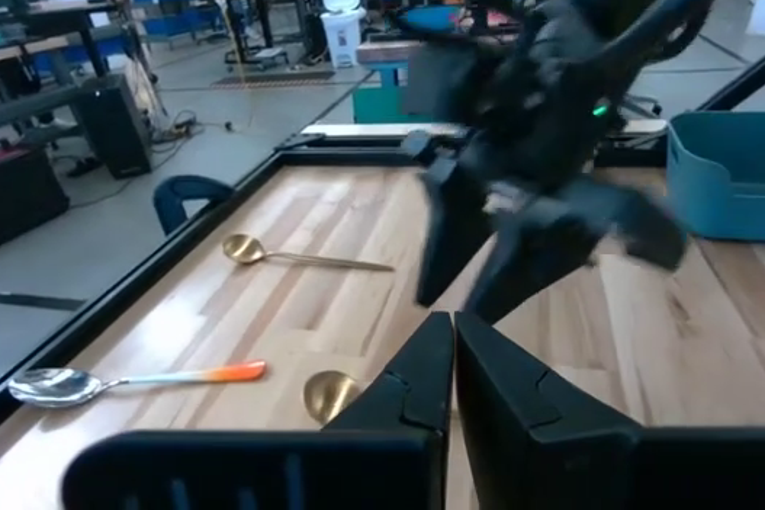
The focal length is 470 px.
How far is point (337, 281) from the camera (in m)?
0.427
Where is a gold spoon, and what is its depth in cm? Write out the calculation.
Position in the image: (331, 388)
Opposite edges: (308, 410), (348, 375)
Size in the image = sqrt((348 - 308)^2 + (410 - 375)^2) = 53 px
Real size ≈ 3.4 cm
Distance = focal length * real size / size in the image = 470 * 3.4 / 53 = 30.2 cm
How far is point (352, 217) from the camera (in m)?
0.531
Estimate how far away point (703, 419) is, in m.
0.274
